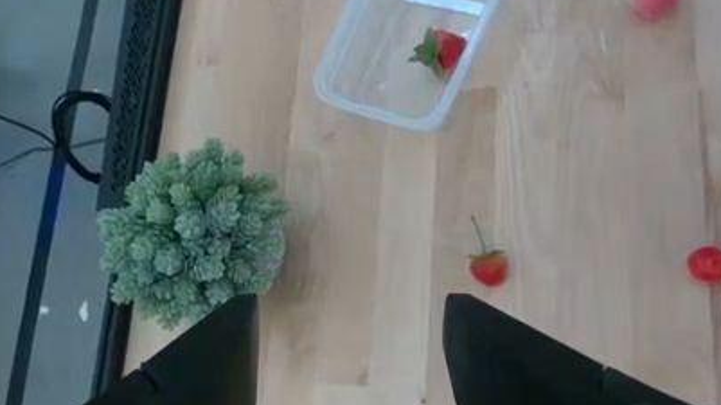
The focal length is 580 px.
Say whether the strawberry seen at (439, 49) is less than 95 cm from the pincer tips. Yep.
